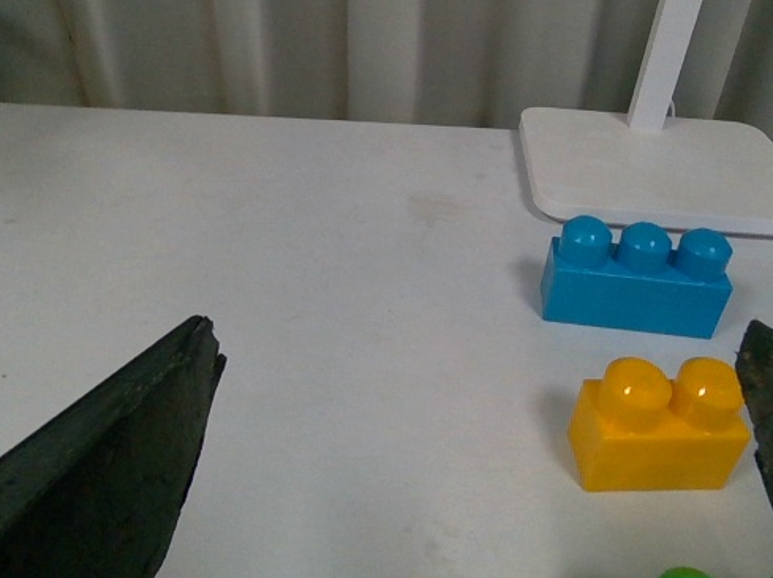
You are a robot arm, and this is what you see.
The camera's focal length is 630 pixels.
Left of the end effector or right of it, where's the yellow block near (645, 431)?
right

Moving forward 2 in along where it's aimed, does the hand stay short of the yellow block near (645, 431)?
Yes

